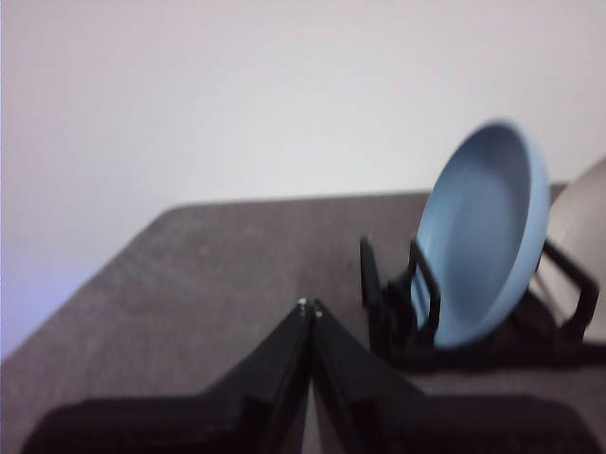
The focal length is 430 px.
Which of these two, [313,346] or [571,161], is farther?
[571,161]

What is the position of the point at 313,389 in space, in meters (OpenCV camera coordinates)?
(0.001, 0.047, 0.124)

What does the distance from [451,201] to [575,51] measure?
17.97 inches

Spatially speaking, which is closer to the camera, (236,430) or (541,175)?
(236,430)

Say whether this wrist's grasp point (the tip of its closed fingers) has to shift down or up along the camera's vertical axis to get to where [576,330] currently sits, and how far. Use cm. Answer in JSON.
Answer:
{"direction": "down", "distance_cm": 5.6}

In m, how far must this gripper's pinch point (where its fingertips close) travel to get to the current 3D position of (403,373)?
0.266

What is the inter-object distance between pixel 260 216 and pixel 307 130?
0.173 metres

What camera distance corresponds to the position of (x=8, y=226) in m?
0.847

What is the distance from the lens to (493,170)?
38.1 cm

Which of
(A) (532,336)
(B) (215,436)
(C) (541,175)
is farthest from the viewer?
(A) (532,336)

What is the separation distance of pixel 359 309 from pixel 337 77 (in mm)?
428

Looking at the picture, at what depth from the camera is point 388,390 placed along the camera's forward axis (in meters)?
0.080

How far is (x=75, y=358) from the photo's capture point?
42.6cm

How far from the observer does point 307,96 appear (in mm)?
734

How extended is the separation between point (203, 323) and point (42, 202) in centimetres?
56.2

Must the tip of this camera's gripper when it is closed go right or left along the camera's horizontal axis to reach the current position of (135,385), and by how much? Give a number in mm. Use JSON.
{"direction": "left", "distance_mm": 154}

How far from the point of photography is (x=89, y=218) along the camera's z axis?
0.841 m

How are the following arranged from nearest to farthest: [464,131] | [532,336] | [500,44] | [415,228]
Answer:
[532,336], [415,228], [500,44], [464,131]

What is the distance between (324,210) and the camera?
0.732 m

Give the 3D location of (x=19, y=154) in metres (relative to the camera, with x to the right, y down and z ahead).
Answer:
(-0.530, -0.134, 0.788)

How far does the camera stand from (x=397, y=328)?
40.4 centimetres

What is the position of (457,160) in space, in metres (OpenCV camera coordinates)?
(0.143, -0.065, 0.417)

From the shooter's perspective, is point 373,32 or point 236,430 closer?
point 236,430

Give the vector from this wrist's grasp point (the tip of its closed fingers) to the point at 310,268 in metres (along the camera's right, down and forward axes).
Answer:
(0.000, 0.025, 0.420)

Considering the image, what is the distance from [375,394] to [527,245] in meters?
0.230

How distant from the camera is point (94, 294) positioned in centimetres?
53.9

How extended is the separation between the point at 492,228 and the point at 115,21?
665mm
